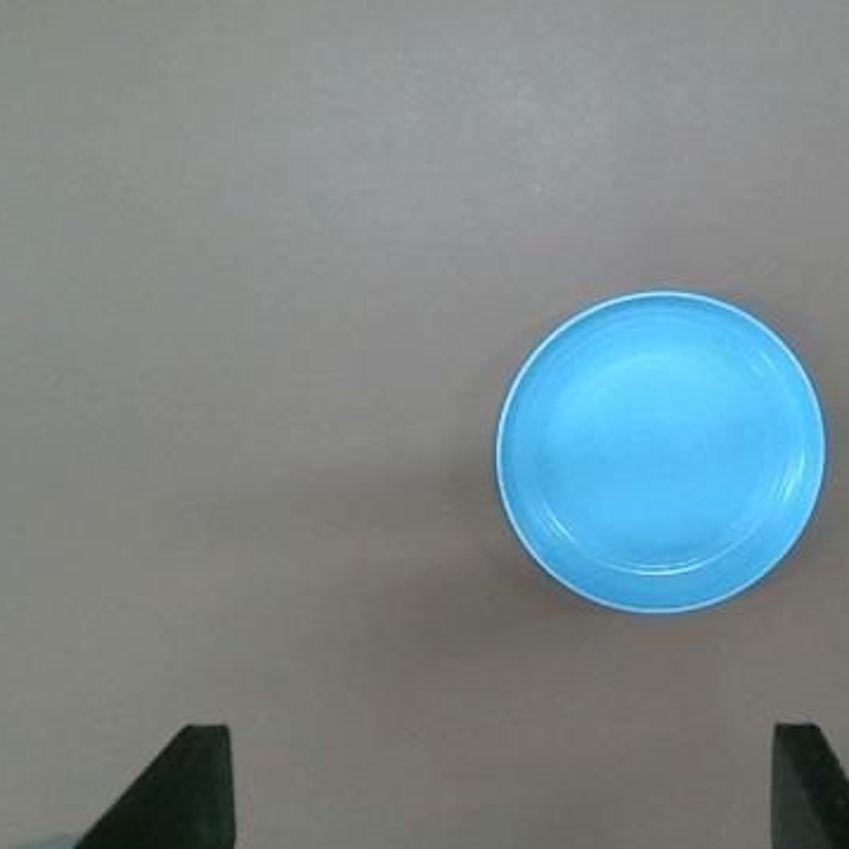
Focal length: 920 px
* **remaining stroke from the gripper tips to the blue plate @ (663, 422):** 40 cm
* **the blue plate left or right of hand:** Right
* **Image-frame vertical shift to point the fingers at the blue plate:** Up
